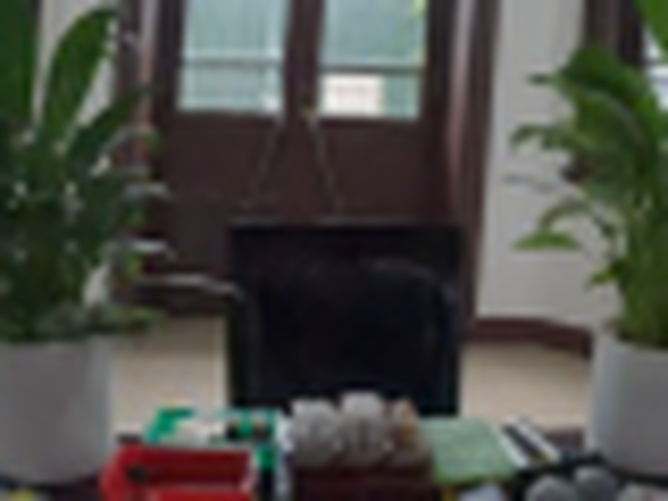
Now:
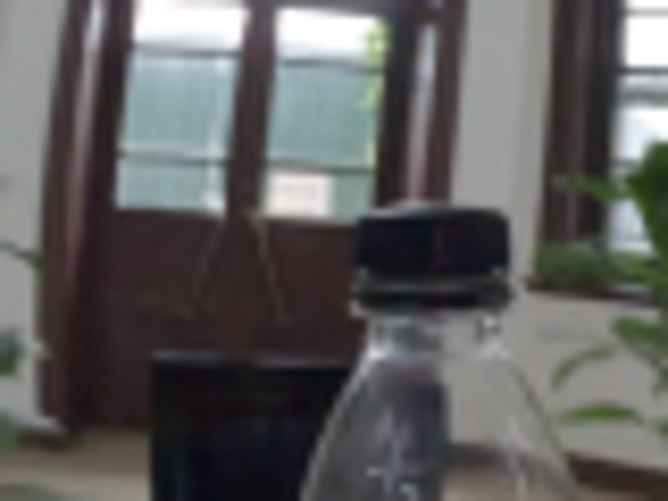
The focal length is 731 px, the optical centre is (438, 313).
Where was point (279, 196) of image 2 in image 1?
[332, 96]
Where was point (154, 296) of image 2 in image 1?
[218, 192]
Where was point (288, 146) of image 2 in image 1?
[339, 50]
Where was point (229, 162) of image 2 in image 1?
[286, 67]
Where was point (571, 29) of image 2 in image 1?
out of view
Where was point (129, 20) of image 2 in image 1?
out of view
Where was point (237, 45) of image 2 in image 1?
out of view
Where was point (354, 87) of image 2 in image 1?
out of view
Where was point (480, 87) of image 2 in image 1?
out of view
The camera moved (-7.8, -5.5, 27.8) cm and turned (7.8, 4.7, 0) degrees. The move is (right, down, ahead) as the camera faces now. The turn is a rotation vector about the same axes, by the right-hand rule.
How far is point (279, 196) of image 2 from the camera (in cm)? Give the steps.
Match in image 1: (332, 96)
Lens distortion: too large to triangulate
Estimated depth ≈ 355.0 cm
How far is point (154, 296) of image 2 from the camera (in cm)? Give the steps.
Match in image 1: (218, 192)
Lens distortion: too large to triangulate
Estimated depth ≈ 345.1 cm
